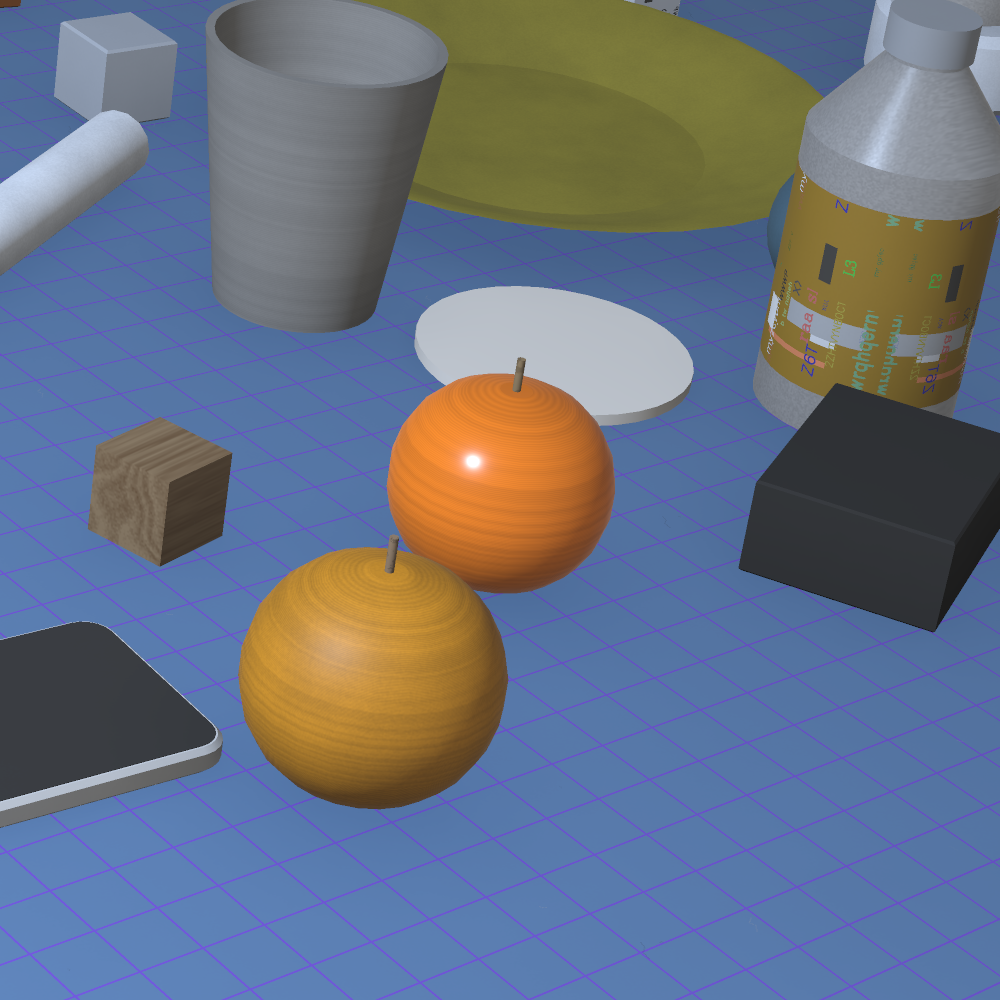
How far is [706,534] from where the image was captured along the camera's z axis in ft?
3.519

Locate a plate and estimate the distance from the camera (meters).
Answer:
(603, 117), 1.351 meters

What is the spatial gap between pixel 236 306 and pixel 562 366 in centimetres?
11.1

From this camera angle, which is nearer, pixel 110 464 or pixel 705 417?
pixel 110 464

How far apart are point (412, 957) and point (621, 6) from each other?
0.646 metres

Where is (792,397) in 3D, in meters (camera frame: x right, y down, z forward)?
(0.097, -0.034, 1.143)

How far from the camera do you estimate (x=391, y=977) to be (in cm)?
84.9

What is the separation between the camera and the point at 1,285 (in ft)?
3.784

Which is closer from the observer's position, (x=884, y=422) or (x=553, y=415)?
(x=553, y=415)

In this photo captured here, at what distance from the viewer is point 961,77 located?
110.5cm

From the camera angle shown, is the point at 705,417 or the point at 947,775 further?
the point at 705,417

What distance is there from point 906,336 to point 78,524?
11.13 inches

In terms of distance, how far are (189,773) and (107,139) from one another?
36.5 cm

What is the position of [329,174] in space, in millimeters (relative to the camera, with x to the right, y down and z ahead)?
(-55, -106, 1119)

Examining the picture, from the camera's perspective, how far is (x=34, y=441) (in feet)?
3.484

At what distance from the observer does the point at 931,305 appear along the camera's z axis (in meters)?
1.119

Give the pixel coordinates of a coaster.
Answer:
(559, 348)

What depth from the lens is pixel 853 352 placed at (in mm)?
1125

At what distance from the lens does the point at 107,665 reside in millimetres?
940
